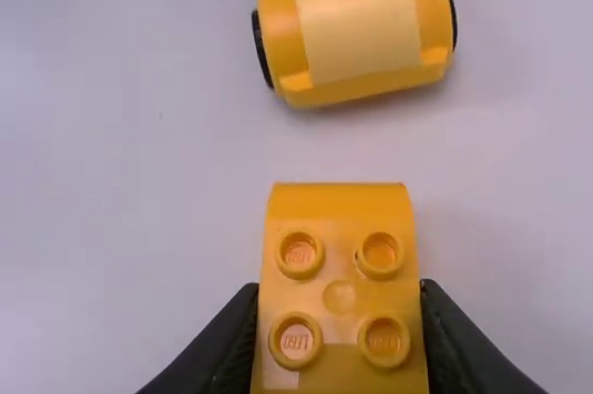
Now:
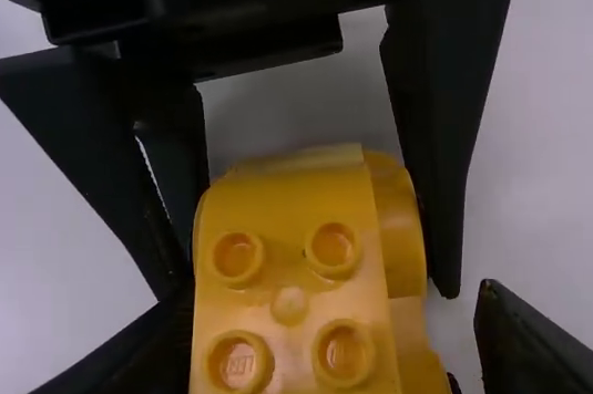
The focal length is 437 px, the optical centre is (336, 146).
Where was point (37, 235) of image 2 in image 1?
[152, 3]
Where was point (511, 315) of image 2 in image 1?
on the gripper
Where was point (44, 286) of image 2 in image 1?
[167, 28]
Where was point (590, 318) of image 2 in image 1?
out of view
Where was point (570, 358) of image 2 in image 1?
on the gripper
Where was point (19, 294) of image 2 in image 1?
[148, 36]
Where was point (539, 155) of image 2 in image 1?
out of view
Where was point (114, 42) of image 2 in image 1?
out of view
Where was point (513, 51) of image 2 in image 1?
out of view
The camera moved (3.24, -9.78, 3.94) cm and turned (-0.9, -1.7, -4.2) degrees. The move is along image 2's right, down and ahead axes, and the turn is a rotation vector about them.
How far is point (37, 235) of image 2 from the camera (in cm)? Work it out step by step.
In image 1: (152, 3)
Lens distortion: small
Corrected for the turn = (152, 3) rotated by (0.9, 1.7, 4.2) degrees = (177, -15)
Parallax in y = -15 − 235 = -250 px
Pixels from centre = -15 − 146 = -161 px
Depth = (focal length × move down − pixels from centre × move ahead) / parallax = (437 × (-9.78) − (-161) × 3.94) / (-250) = (-4273.86 − (-634.34)) / (-250) = -3639.52 / (-250) = 14.6 cm
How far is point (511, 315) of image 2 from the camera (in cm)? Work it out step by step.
In image 1: it moves with the camera, so can't triangulate
Depth by eye ≈ 7.5 cm
